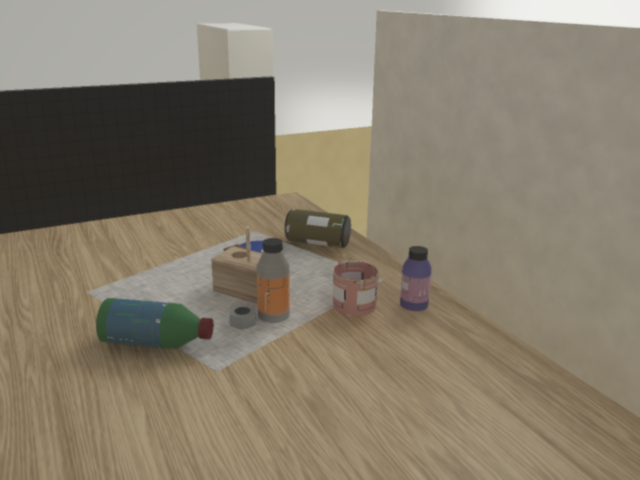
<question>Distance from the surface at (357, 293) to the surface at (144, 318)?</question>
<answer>12.5 inches</answer>
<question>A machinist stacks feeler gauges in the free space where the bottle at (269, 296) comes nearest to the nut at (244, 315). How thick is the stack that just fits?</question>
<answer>0.2 inches</answer>
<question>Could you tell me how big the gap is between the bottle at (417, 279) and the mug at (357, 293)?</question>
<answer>1.5 inches</answer>
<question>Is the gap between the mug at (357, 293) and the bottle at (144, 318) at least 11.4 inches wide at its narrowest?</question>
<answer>no</answer>
